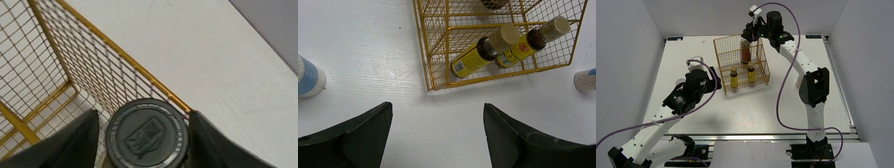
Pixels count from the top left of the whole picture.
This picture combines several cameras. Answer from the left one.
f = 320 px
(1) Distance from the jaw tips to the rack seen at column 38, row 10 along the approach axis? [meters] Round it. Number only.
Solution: 0.14
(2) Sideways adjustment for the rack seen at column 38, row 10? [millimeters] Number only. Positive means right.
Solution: -96
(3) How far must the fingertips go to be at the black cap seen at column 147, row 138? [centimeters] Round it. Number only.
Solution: 3
